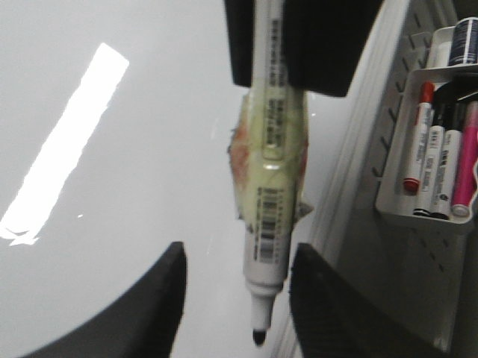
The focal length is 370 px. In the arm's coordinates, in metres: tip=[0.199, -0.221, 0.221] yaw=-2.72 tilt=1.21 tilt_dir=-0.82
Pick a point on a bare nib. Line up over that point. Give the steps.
Bare nib: pixel (259, 335)
Spot straight below the gripper: (241, 270)
Error right in the image ≈ -0.010 m, ignoring height (the point only appears right of the landing spot because of the viewpoint)
Error up in the image ≈ -0.012 m
Image right, in the arm's axes = (cos(yaw), sin(yaw)) = (cos(-2.72), sin(-2.72)) = (-0.912, -0.409)
Image up, in the arm's axes = (-sin(yaw), cos(yaw)) = (0.409, -0.912)
Move = error right × image right + error up × image up = -0.010 × (-0.912, -0.409) + (-0.012) × (0.409, -0.912) = (0.004, 0.015) m
New position = tip + move = (0.199, -0.221) + (0.004, 0.015) = (0.203, -0.206) m
Distance to move = √(0.004² + 0.015²) = 0.016 m
Lined up already (within 0.02 m)? 0.016 < 0.02, so yes
